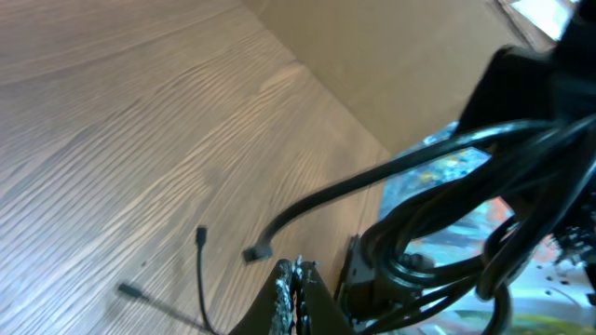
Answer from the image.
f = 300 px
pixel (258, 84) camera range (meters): 0.720
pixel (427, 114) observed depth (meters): 0.852
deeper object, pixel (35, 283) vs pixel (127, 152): pixel (127, 152)
